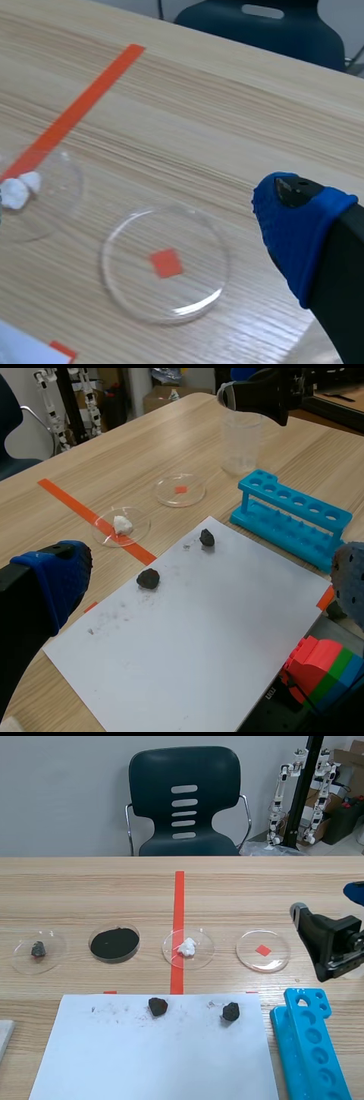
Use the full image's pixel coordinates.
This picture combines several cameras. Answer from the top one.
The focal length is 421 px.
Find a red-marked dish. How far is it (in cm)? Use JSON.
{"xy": [166, 264], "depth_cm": 30.6}
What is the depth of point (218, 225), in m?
0.330
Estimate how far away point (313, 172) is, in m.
0.370
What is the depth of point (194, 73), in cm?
45.4
